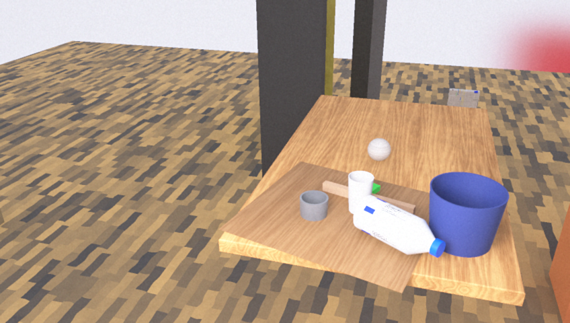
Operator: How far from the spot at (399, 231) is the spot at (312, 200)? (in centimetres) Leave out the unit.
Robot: 22.2
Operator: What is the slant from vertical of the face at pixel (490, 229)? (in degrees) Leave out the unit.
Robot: 6
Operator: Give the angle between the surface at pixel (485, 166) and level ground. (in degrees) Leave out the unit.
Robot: 0
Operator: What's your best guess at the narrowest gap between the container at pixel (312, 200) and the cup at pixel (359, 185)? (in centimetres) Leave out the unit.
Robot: 4.3
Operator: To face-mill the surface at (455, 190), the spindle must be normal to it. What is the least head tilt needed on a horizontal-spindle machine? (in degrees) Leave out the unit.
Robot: 6
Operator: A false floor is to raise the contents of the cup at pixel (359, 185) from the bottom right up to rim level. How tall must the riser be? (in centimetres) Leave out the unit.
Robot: 7.3
